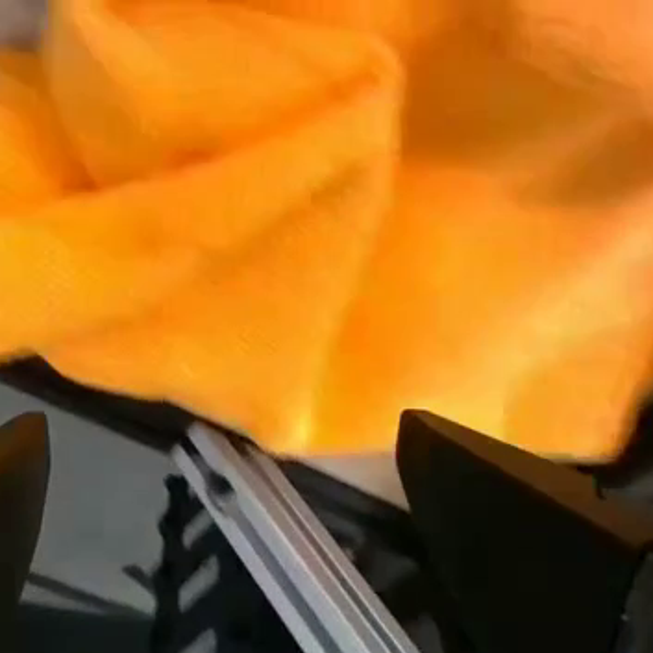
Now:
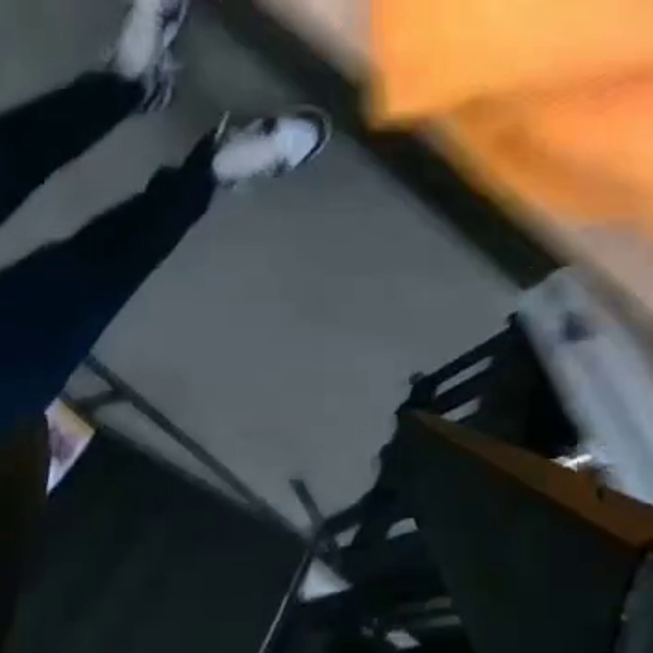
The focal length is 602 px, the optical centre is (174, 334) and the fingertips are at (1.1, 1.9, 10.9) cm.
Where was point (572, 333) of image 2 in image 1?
[222, 488]
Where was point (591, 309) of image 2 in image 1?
[222, 464]
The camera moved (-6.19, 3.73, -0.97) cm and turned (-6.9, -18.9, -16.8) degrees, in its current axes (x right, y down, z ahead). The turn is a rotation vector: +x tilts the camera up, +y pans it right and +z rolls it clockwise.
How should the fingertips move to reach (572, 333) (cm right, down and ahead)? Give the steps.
In image 1: (222, 488)
Lens distortion: small
Without the rotation = (222, 488) rotated by (6.9, 18.9, 16.8) degrees = (388, 459)
Parallax in x = 388 - 572 = -184 px
Pixels from centre = 388 - 174 = 214 px
Depth = (focal length * move right - pixels from centre * move ahead) / parallax = (602 * (-6.19) - 214 * (-0.97)) / (-184) = (-3726.38 - (-207.58)) / (-184) = -3518.8 / (-184) = 19.1 cm
Right of the camera ≈ 12.8 cm
Down from the camera ≈ 0.0 cm
Offset = (right, down, depth) - fingertips = (12.8, 0.0, 19.1) - (1.1, 1.9, 10.9) = (11.7, -1.9, 8.2) cm
Between the fingers? no
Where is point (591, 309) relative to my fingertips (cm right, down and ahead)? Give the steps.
In image 1: (222, 464)
Lens distortion: small
Without the rotation = (222, 464) rotated by (6.9, 18.9, 16.8) degrees = (396, 436)
Parallax in x = 396 - 591 = -195 px
Pixels from centre = 396 - 174 = 222 px
Depth = (focal length * move right - pixels from centre * move ahead) / parallax = (602 * (-6.19) - 222 * (-0.97)) / (-195) = (-3726.38 - (-215.34)) / (-195) = -3511.04 / (-195) = 18.0 cm
Right of the camera ≈ 12.6 cm
Down from the camera ≈ -0.8 cm
Offset = (right, down, depth) - fingertips = (12.6, -0.8, 18.0) - (1.1, 1.9, 10.9) = (11.5, -2.7, 7.1) cm
Between the fingers? no
